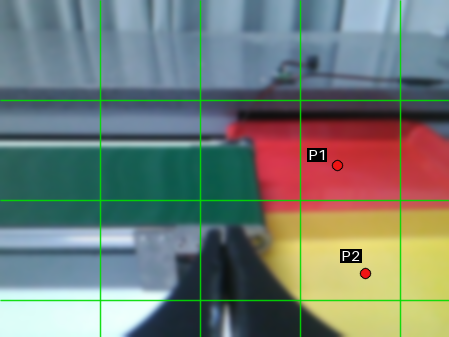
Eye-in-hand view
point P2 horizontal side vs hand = right
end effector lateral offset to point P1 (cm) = 16.5 to the right
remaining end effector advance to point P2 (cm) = 17.4
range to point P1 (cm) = 51.2
